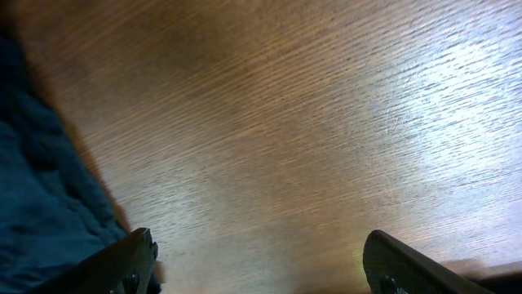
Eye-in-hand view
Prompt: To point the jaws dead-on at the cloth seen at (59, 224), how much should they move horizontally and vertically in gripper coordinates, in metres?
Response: left by 0.161 metres, then down by 0.073 metres

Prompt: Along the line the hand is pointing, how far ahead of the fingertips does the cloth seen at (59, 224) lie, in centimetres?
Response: 9.2 centimetres

